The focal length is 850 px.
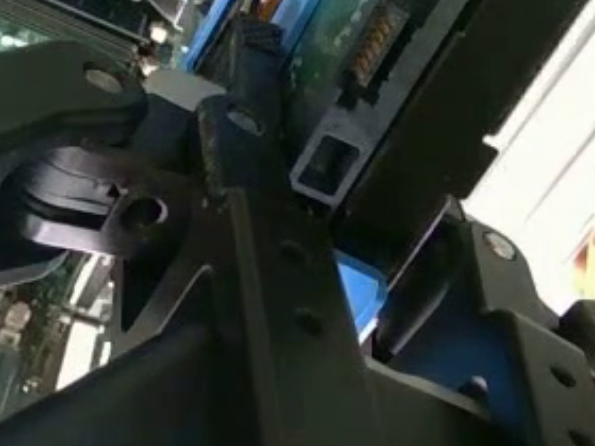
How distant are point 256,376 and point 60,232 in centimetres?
4.4

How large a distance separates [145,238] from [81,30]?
1.046 feet

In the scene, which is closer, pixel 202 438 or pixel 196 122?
pixel 202 438

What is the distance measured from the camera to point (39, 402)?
7.1 cm

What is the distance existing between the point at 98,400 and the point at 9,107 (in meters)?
0.04

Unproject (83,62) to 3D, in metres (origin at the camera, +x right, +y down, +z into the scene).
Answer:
(-0.028, -0.021, 0.109)

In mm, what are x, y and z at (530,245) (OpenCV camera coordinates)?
(142, 13, 526)

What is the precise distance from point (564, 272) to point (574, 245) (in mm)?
22

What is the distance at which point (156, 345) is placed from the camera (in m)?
0.08

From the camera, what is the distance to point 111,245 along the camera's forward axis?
109 millimetres

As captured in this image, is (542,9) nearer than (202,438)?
No

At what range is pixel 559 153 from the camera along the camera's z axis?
0.49 meters

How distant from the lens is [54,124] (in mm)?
97

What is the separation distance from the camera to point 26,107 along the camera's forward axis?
3.77 inches

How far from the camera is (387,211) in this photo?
0.13 metres

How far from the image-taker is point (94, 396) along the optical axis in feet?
0.24

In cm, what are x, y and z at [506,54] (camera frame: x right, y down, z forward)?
(2.9, -2.4, 11.8)

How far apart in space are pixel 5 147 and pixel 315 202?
51 mm

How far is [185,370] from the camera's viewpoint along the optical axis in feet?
0.26
